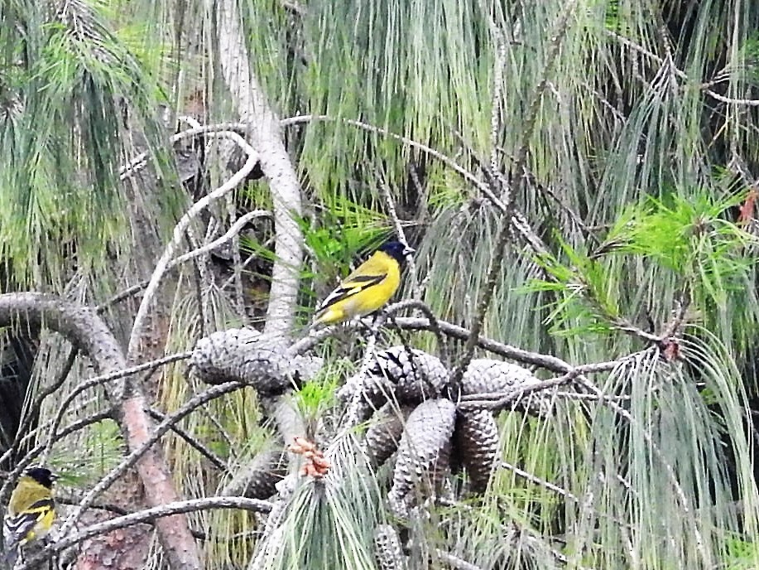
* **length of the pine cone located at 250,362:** 0.1 meters
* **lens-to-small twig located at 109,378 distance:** 1.8 meters
